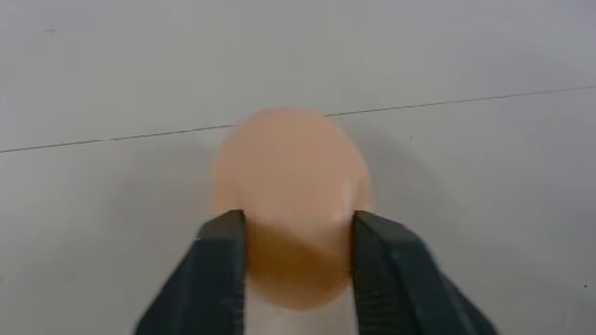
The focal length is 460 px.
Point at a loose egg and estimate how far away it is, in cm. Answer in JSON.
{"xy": [292, 197], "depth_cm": 9.0}
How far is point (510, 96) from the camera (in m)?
0.166
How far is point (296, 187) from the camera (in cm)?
9.0
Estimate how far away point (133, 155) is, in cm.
13.9
